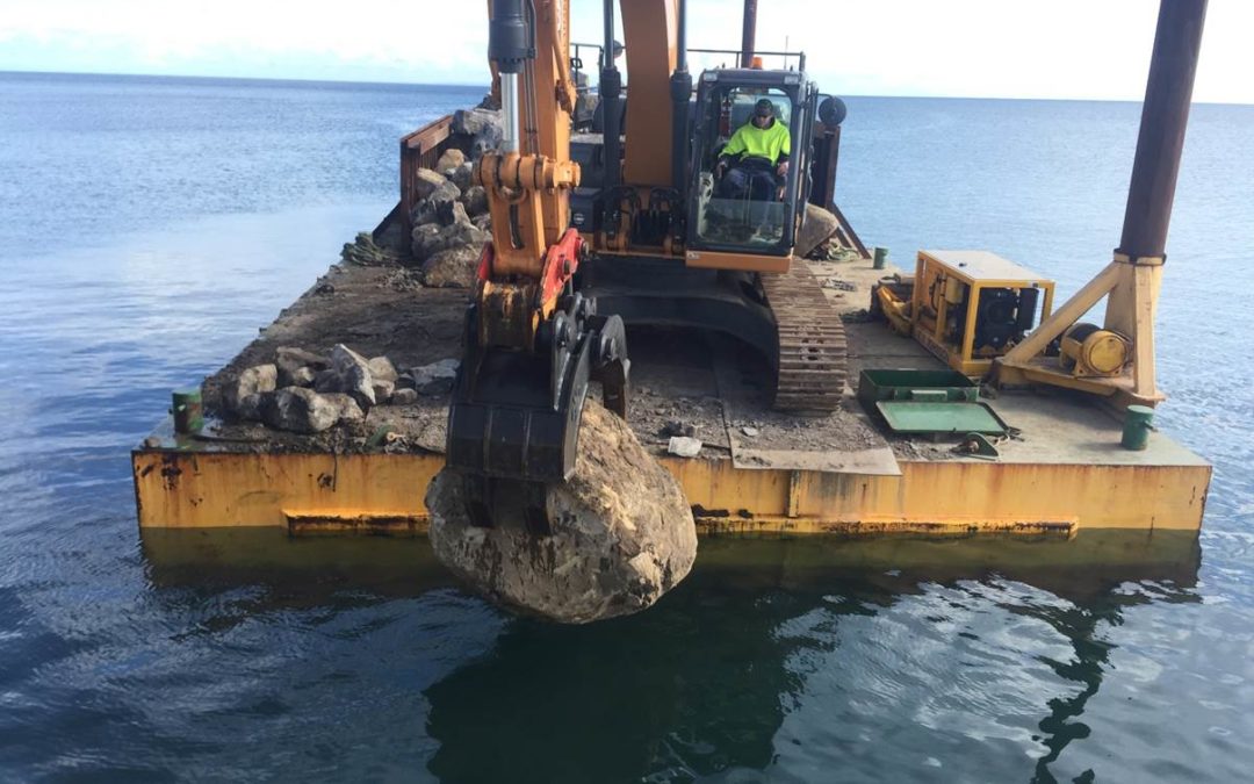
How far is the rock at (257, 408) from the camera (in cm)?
928.1
